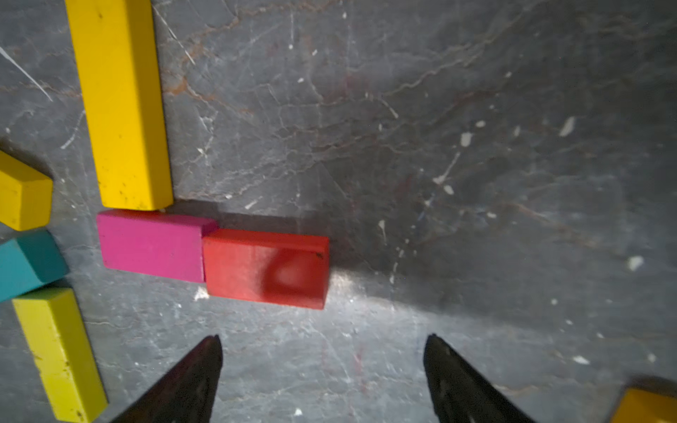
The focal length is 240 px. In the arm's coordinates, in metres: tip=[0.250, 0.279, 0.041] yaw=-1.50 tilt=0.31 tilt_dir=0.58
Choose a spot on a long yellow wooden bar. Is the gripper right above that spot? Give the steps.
Long yellow wooden bar: at (120, 106)
Where the gripper would land: (340, 302)
Error right in the image ≈ -0.096 m
Error up in the image ≈ 0.090 m
Image right, in the arm's axes = (cos(yaw), sin(yaw)) = (cos(-1.50), sin(-1.50)) = (0.071, -0.997)
Image up, in the arm's axes = (-sin(yaw), cos(yaw)) = (0.997, 0.071)
Move = error right · image right + error up · image up = -0.096 · (0.071, -0.997) + 0.090 · (0.997, 0.071) = (0.083, 0.102) m
New position = tip + move = (0.250, 0.279) + (0.083, 0.102) = (0.333, 0.381) m
Distance to move = √(0.083² + 0.102²) = 0.132 m
Lined up (within 0.02 m)? 0.132 ≥ 0.02, so no
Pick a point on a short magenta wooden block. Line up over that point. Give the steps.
Short magenta wooden block: at (154, 245)
Where the gripper would land: (340, 302)
Error right in the image ≈ -0.091 m
Error up in the image ≈ 0.030 m
Image right, in the arm's axes = (cos(yaw), sin(yaw)) = (cos(-1.50), sin(-1.50)) = (0.071, -0.997)
Image up, in the arm's axes = (-sin(yaw), cos(yaw)) = (0.997, 0.071)
Move = error right · image right + error up · image up = -0.091 · (0.071, -0.997) + 0.030 · (0.997, 0.071) = (0.023, 0.093) m
New position = tip + move = (0.250, 0.279) + (0.023, 0.093) = (0.273, 0.372) m
Distance to move = √(0.023² + 0.093²) = 0.096 m
Lined up already (within 0.02 m)? 0.096 ≥ 0.02, so no
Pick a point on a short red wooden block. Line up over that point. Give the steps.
Short red wooden block: at (265, 268)
Where the gripper would land: (340, 302)
Error right in the image ≈ -0.033 m
Error up in the image ≈ 0.022 m
Image right, in the arm's axes = (cos(yaw), sin(yaw)) = (cos(-1.50), sin(-1.50)) = (0.071, -0.997)
Image up, in the arm's axes = (-sin(yaw), cos(yaw)) = (0.997, 0.071)
Move = error right · image right + error up · image up = -0.033 · (0.071, -0.997) + 0.022 · (0.997, 0.071) = (0.020, 0.034) m
New position = tip + move = (0.250, 0.279) + (0.020, 0.034) = (0.270, 0.313) m
Distance to move = √(0.020² + 0.034²) = 0.039 m
Lined up already (within 0.02 m)? 0.039 ≥ 0.02, so no
